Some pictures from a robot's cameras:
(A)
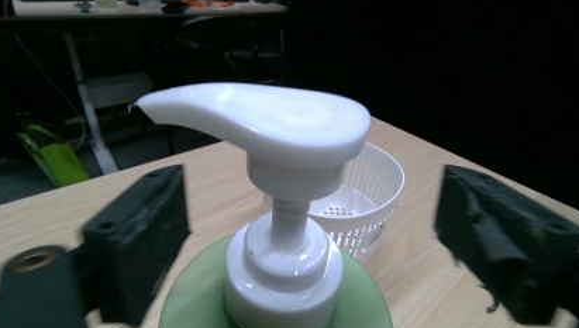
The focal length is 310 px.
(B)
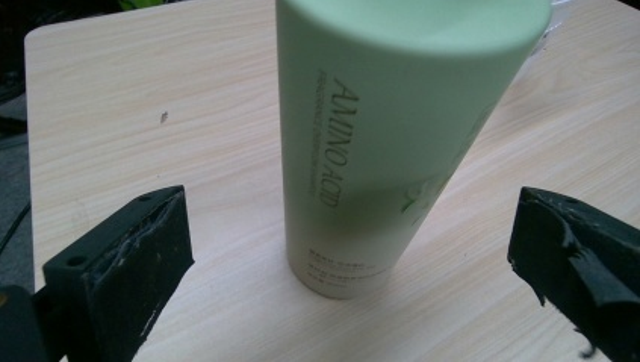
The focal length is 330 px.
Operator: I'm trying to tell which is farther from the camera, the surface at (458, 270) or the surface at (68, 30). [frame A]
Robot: the surface at (68, 30)
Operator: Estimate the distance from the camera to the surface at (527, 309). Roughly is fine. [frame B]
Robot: approximately 22 centimetres
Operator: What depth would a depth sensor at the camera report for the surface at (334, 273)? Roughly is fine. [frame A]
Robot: approximately 8 centimetres
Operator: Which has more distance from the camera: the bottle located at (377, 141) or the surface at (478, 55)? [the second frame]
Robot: the bottle located at (377, 141)
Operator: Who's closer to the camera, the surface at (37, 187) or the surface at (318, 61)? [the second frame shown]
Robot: the surface at (318, 61)
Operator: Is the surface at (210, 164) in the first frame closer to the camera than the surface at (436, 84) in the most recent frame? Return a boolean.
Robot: false
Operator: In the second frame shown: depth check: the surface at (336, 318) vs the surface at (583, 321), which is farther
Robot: the surface at (336, 318)
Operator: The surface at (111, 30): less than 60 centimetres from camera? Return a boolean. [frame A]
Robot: false
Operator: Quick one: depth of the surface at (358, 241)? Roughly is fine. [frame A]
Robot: approximately 29 centimetres
